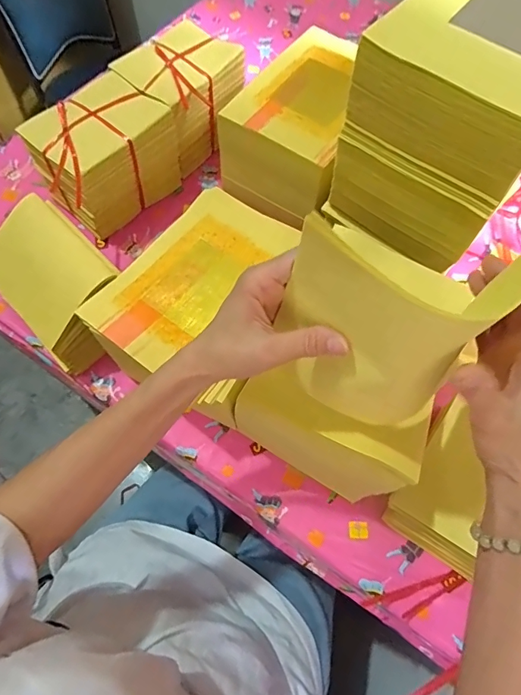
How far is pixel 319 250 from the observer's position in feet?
0.79

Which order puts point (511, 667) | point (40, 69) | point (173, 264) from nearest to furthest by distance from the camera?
point (511, 667)
point (173, 264)
point (40, 69)

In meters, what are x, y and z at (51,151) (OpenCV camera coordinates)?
(-0.255, -0.239, 0.525)

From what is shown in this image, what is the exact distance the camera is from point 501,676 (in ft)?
0.92

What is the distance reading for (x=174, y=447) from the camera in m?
0.50

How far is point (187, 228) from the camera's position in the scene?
1.627 feet

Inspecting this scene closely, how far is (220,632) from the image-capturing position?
472 mm

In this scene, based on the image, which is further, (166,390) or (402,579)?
(402,579)

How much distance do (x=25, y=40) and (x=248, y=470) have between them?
123.8 cm

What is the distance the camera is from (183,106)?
58.5 cm

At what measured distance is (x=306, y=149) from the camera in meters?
0.51

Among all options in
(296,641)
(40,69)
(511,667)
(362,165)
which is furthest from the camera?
(40,69)

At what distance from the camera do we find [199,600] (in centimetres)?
55.9

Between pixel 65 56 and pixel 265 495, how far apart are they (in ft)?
4.36

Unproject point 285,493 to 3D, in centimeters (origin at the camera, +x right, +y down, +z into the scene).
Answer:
(2.8, 16.4, 48.4)

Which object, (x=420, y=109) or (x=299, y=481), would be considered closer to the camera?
(x=420, y=109)

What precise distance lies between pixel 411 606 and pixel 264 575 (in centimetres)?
23.3

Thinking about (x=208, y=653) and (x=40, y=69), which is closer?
(x=208, y=653)

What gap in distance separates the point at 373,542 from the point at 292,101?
53.7cm

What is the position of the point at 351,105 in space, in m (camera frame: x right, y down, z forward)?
(0.082, -0.220, 0.390)

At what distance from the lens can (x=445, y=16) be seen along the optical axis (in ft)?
1.19

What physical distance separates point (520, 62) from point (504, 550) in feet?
1.23

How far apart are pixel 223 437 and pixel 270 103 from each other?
0.42m
